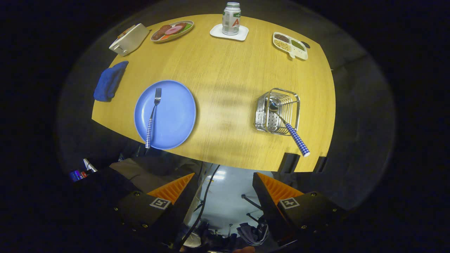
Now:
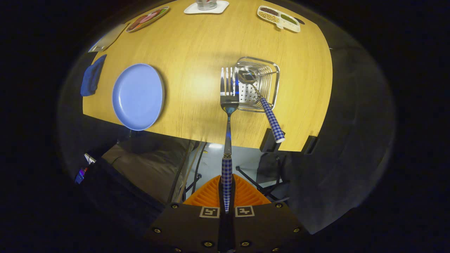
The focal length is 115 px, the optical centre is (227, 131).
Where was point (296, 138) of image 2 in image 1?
[308, 160]
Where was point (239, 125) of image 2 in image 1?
[261, 150]
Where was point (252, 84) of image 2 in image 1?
[276, 113]
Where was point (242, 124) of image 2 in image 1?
[263, 149]
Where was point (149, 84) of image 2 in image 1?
[177, 104]
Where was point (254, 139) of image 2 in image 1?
[273, 163]
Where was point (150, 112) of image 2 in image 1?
[175, 133]
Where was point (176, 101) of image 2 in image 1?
[204, 125]
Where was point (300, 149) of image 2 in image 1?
[312, 170]
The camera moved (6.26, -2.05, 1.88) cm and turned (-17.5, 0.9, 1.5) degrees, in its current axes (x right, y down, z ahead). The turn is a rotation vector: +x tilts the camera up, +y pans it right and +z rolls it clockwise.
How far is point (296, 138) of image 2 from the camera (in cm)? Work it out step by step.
In image 1: (308, 160)
Lens distortion: too large to triangulate
Depth by eye ≈ 33.8 cm
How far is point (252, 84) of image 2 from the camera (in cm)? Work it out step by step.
In image 1: (276, 113)
Lens distortion: too large to triangulate
Depth by eye ≈ 24.7 cm
